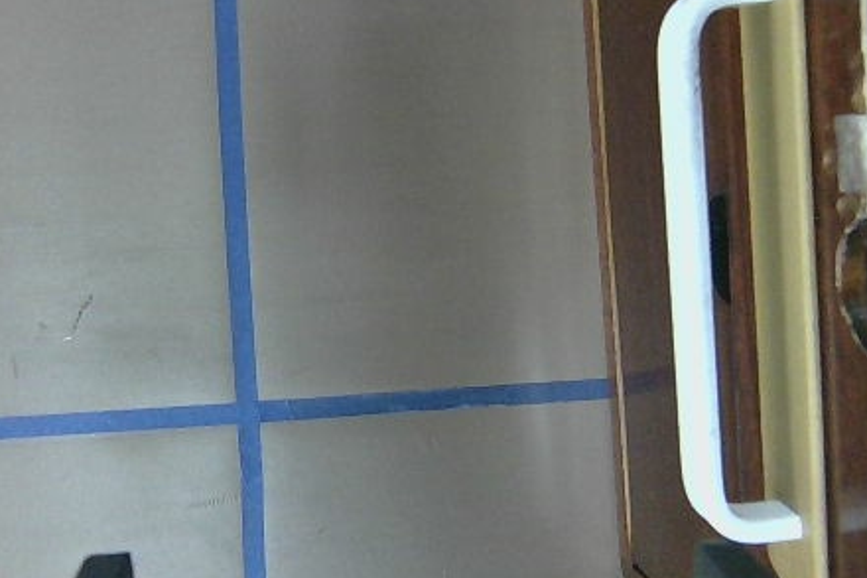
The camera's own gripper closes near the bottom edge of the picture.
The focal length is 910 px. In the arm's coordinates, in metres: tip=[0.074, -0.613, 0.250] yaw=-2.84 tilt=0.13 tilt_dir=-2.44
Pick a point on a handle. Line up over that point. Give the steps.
Handle: pixel (767, 521)
Going straight down, the gripper lands at: (302, 333)
Gap right in the image ≈ 0.128 m
Gap up in the image ≈ -0.038 m
Image right, in the arm's axes = (cos(yaw), sin(yaw)) = (cos(-2.84), sin(-2.84)) = (-0.955, -0.297)
Image up, in the arm's axes = (-sin(yaw), cos(yaw)) = (0.297, -0.955)
Move = gap right × image right + gap up × image up = 0.128 × (-0.955, -0.297) + (-0.038) × (0.297, -0.955) = (-0.134, -0.002) m
Goal = tip + move = (0.074, -0.613) + (-0.134, -0.002) = (-0.060, -0.615) m
Length of the move = √((-0.134)² + (-0.002)²) = 0.134 m
Already lined up (within 0.02 m)? 0.134 ≥ 0.02, so no
